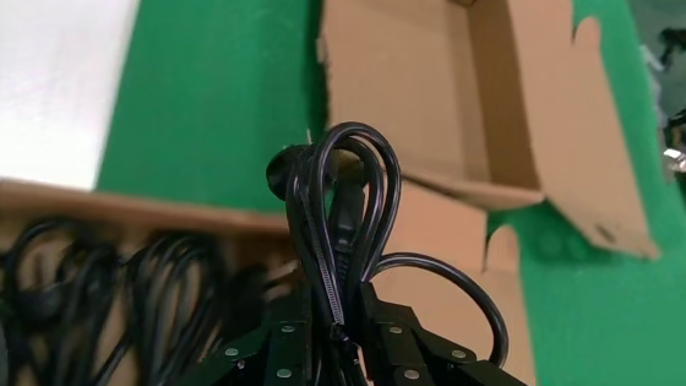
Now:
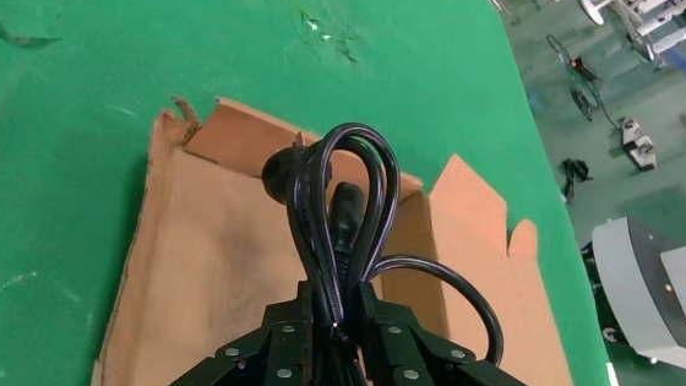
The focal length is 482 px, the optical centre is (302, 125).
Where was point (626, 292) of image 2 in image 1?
out of view
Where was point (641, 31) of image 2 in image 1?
out of view
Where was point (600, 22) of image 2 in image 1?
out of view
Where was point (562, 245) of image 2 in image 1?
[622, 43]
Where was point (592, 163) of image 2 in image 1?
out of view
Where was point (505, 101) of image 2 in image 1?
out of view
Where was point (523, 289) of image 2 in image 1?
[582, 65]
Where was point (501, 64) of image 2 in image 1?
out of view
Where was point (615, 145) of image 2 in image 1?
out of view
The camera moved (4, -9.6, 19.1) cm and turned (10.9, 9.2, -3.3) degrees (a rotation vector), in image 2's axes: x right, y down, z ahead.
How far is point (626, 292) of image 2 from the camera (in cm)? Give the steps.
Same point in image 1: out of view, so can't triangulate
Depth ~ 182.3 cm
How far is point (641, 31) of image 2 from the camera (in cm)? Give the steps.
Same point in image 1: out of view, so can't triangulate
Depth ~ 501.4 cm
